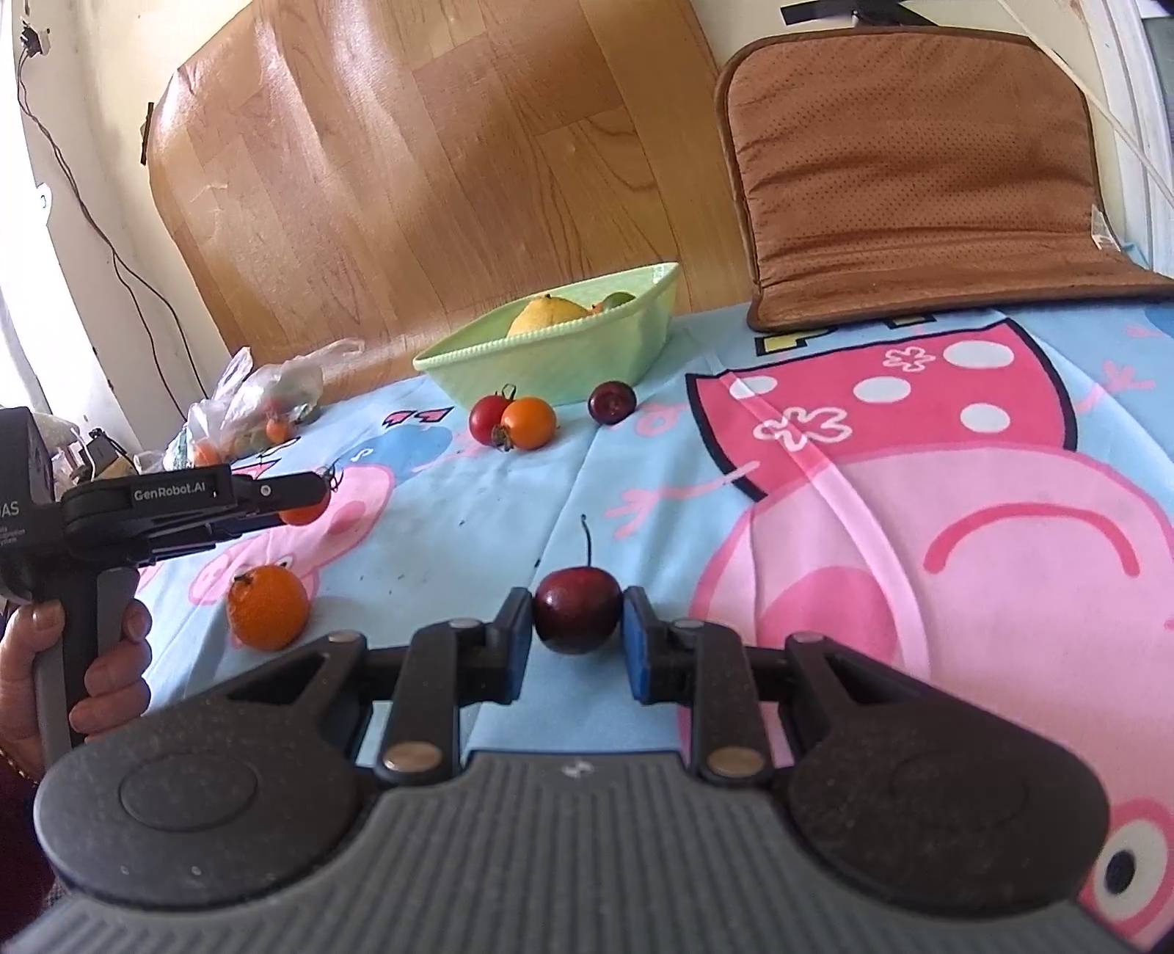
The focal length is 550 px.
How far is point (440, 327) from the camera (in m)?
0.601
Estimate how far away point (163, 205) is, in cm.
58.3
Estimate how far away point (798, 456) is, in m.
0.208
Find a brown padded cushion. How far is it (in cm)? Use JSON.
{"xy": [907, 170], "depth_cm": 35.1}
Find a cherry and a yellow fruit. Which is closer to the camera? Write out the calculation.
Cherry: pixel (613, 398), depth ≈ 28.9 cm
Yellow fruit: pixel (548, 310), depth ≈ 33.7 cm
Depths: 28.9 < 33.7
Closer to the camera: cherry
